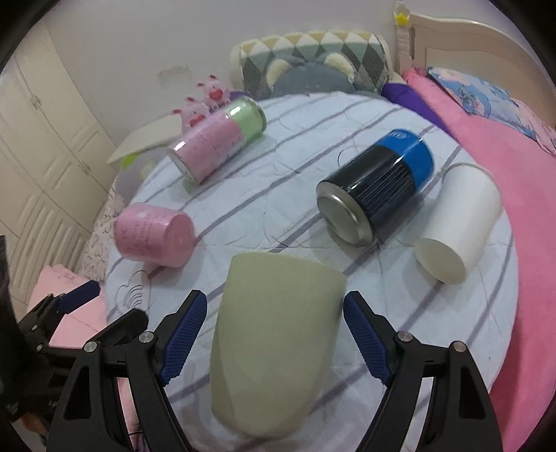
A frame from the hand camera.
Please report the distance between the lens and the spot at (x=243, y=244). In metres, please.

Approximately 0.207 m.

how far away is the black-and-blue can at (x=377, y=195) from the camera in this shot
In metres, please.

That's 0.141 m.

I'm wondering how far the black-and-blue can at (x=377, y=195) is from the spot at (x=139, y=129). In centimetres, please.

My estimate is 177.4 cm.

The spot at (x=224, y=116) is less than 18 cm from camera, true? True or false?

false

